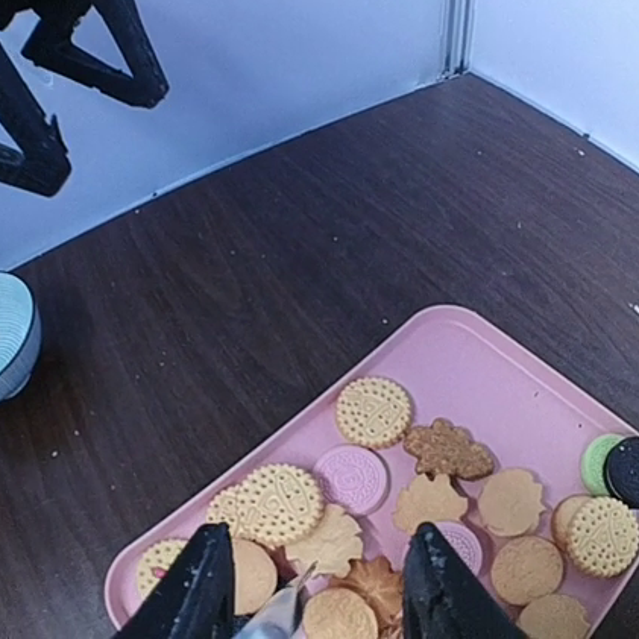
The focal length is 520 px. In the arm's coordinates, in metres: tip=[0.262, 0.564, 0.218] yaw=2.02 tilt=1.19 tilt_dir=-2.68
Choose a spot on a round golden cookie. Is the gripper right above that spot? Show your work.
Round golden cookie: pixel (374, 410)
Where the gripper would land: (336, 626)
Error right in the image ≈ 0.027 m
Error up in the image ≈ 0.130 m
Image right, in the arm's axes = (cos(yaw), sin(yaw)) = (cos(2.02), sin(2.02)) = (-0.434, 0.901)
Image up, in the arm's axes = (-sin(yaw), cos(yaw)) = (-0.901, -0.434)
Move = error right · image right + error up · image up = 0.027 · (-0.434, 0.901) + 0.130 · (-0.901, -0.434) = (-0.129, -0.032) m
Goal = tip + move = (0.262, 0.564) + (-0.129, -0.032) = (0.133, 0.532) m
Length of the move = √((-0.129)² + (-0.032)²) = 0.133 m
Lined up (within 0.02 m)? 0.133 ≥ 0.02, so no
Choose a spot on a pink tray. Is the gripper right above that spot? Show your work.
Pink tray: pixel (465, 372)
Where the gripper would land: (336, 626)
Error right in the image ≈ 0.092 m
Error up in the image ≈ 0.159 m
Image right, in the arm's axes = (cos(yaw), sin(yaw)) = (cos(2.02), sin(2.02)) = (-0.434, 0.901)
Image up, in the arm's axes = (-sin(yaw), cos(yaw)) = (-0.901, -0.434)
Move = error right · image right + error up · image up = 0.092 · (-0.434, 0.901) + 0.159 · (-0.901, -0.434) = (-0.183, 0.014) m
Goal = tip + move = (0.262, 0.564) + (-0.183, 0.014) = (0.079, 0.578) m
Length of the move = √((-0.183)² + 0.014²) = 0.184 m
Lined up (within 0.02 m)? 0.184 ≥ 0.02, so no
